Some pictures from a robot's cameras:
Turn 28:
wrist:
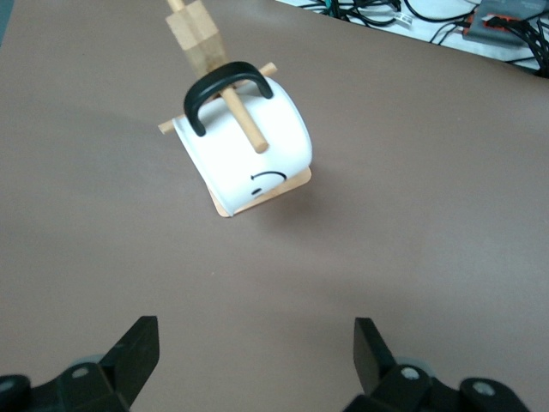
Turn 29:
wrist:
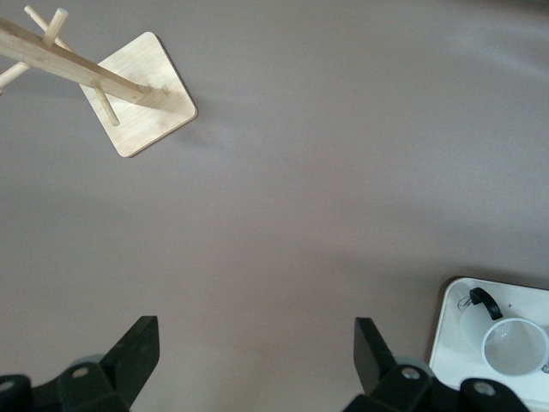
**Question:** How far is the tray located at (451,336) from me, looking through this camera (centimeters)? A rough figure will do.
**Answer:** Around 57 cm

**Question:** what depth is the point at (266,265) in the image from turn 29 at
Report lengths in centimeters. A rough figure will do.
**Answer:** Around 59 cm

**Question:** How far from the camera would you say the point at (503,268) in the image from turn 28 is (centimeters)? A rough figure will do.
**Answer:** Around 52 cm

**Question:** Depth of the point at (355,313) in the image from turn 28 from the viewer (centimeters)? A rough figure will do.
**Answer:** Around 52 cm

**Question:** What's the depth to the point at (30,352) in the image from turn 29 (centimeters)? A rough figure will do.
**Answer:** Around 66 cm

